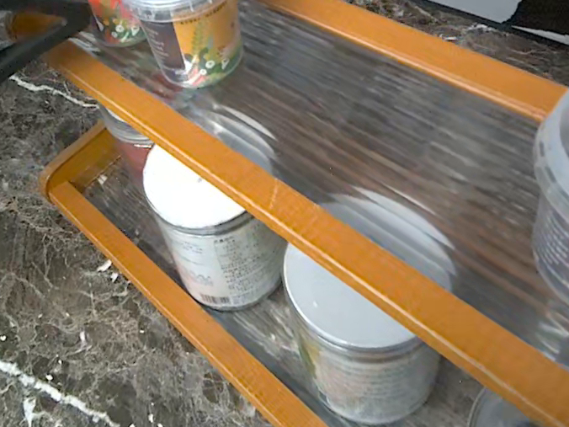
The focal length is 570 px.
Measure the spot at (95, 423) to the spot at (400, 210), straight line.
A. 373mm
B. 253mm
C. 551mm
B
How distant is the spot at (192, 365) from the spot at (515, 376)?
A. 240mm
B. 378mm
A
how far is the spot at (325, 68) from the spot at (379, 146) in real life
A. 62mm
B. 176mm
C. 104mm
D. 298mm
A
distance from camera to the spot at (95, 423)?
A. 200mm
B. 390mm
C. 102mm
B
